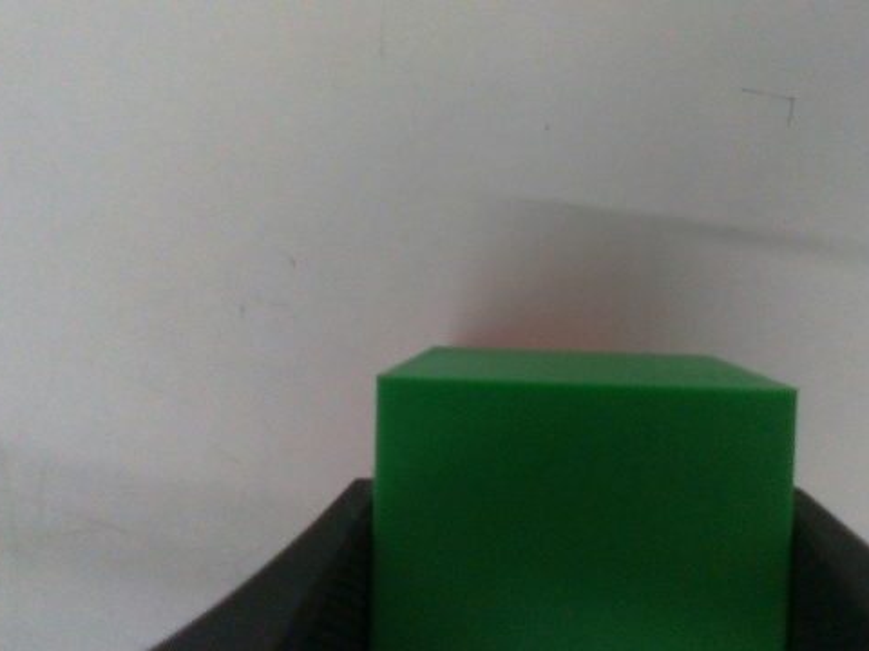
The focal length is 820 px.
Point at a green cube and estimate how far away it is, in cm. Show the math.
Location: (587, 469)
Edges: (376, 498), (792, 509)
Span in pixels = sqrt((792 - 376)^2 + (509 - 498)^2) = 416 px
Physical span: about 5.3 cm
Depth = focal length * physical span / span in pixels = 820 * 5.3 / 416 = 10.4 cm
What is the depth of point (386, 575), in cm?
10.3
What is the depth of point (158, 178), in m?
0.225
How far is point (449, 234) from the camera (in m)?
0.222
